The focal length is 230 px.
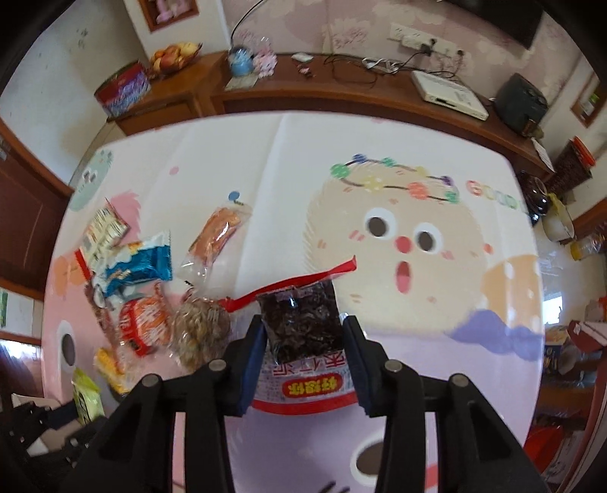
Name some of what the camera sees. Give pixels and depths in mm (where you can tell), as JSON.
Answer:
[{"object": "red seal strip", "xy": [289, 282]}, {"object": "flat red-edged printed pouch", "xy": [102, 227]}, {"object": "blue-and-white crinkled packet", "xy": [139, 261], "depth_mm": 161}, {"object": "red wrapper", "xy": [146, 325], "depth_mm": 135}]

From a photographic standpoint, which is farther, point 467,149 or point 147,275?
point 467,149

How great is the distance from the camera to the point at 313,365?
0.10 meters

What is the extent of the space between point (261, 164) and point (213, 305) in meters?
0.14

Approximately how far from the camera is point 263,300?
11.1 centimetres

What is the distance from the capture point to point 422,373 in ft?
0.48

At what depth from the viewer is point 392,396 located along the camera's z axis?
0.06 meters

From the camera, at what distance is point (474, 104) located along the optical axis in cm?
62.3

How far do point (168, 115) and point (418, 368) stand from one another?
102.3cm

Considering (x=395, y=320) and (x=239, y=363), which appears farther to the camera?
(x=395, y=320)

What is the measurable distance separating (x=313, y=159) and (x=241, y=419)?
0.760 feet

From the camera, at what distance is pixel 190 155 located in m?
0.21

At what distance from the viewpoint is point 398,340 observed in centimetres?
15.5

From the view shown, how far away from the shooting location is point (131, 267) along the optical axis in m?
0.16

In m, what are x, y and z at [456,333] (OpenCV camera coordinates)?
(0.123, 0.059, 0.153)

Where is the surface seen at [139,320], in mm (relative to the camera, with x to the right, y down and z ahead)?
(-120, 43, 133)

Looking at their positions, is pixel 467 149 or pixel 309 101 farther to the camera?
pixel 309 101

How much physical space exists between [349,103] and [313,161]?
723 millimetres
